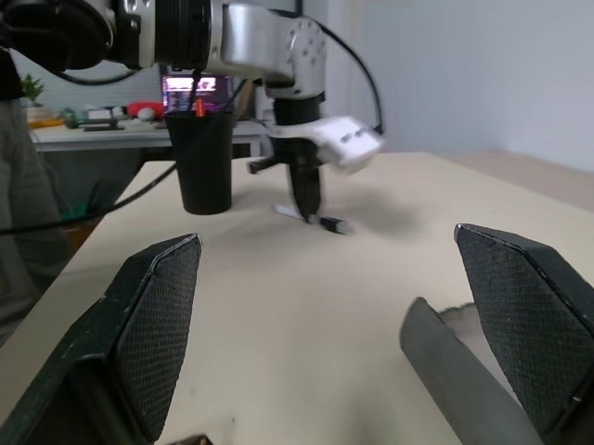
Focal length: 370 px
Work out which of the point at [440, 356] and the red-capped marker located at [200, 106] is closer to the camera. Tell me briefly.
The point at [440, 356] is the nearer one.
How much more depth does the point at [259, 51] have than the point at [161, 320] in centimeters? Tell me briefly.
22.2 cm more distance.
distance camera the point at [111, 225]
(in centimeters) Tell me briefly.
40.9 cm or so.
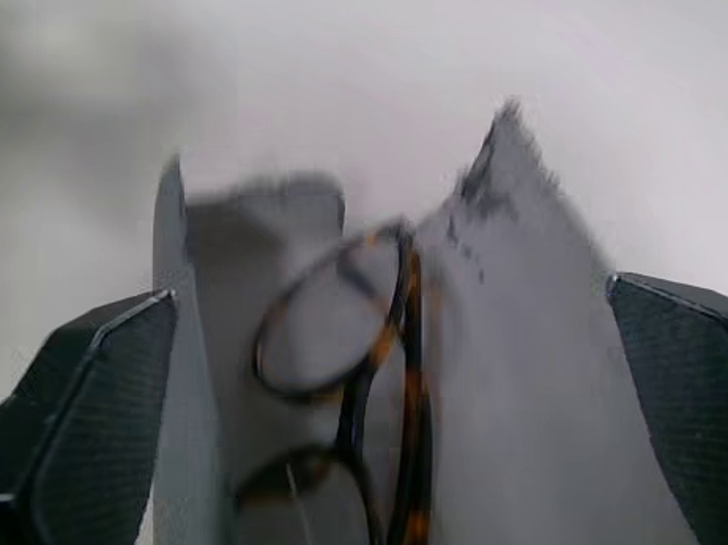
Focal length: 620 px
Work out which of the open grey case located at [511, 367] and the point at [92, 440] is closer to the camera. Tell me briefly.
The point at [92, 440] is the nearer one.
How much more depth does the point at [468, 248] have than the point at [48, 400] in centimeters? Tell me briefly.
13.4 cm more distance.
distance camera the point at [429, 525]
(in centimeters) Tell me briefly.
13.7 cm or so.
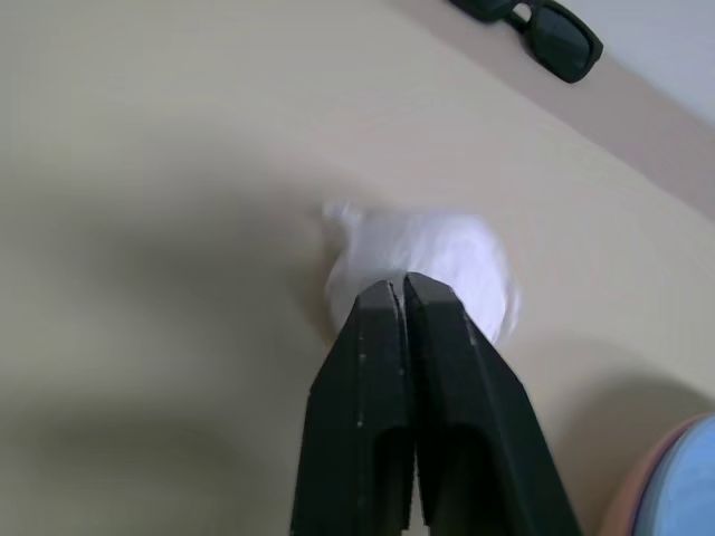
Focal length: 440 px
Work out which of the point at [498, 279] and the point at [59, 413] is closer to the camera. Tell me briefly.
The point at [59, 413] is the nearer one.
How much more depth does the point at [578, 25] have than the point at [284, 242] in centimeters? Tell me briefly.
19.1 cm more distance.
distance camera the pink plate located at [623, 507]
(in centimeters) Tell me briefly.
12.4 cm or so.
